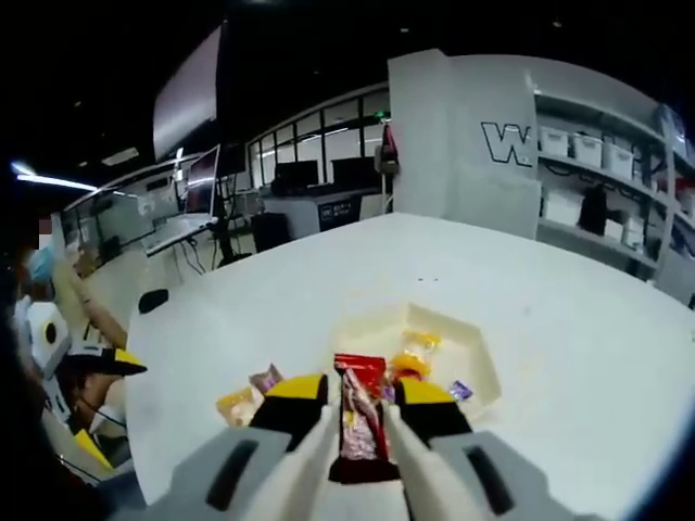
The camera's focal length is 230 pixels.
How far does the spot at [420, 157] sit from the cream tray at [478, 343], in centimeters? 245.1
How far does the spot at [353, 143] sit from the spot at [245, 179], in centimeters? 304.4
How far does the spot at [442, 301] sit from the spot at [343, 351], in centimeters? 21.4
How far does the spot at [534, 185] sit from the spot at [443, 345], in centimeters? 90.4
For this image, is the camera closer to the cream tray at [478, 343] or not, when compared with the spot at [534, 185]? Yes.
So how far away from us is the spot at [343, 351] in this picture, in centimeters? 28.4
